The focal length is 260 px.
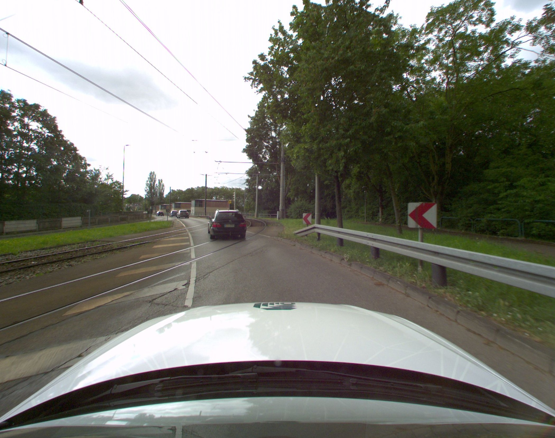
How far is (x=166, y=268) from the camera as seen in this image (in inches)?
260

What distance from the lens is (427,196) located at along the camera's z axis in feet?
70.4

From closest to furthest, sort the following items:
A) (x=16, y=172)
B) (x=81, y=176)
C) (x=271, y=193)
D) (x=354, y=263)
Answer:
(x=354, y=263) → (x=16, y=172) → (x=81, y=176) → (x=271, y=193)

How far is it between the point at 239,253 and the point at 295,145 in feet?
20.2

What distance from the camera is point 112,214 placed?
1096 inches

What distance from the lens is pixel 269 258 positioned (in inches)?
300

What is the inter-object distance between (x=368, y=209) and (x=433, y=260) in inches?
1058

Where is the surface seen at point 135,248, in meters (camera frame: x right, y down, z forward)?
(-5.46, 1.11, 9.79)

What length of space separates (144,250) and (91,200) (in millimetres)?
24491

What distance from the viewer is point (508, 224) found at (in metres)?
12.9

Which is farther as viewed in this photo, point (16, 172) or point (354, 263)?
point (16, 172)

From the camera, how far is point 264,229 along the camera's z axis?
18166mm

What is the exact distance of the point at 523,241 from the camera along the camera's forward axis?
10623mm

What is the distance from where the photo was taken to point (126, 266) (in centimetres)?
680

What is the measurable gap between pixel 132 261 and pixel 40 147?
2069 centimetres

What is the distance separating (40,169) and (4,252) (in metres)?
15.0

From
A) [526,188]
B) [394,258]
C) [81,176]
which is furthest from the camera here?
[81,176]

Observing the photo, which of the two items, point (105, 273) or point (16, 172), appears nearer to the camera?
point (105, 273)

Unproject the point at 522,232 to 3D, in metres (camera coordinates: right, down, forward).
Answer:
(11.02, 0.59, 11.85)

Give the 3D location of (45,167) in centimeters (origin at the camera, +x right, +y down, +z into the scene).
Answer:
(-1808, -397, 1932)

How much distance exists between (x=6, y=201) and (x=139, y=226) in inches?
430

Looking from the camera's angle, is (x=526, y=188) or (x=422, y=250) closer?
(x=422, y=250)

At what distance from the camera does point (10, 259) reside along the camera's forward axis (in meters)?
8.31
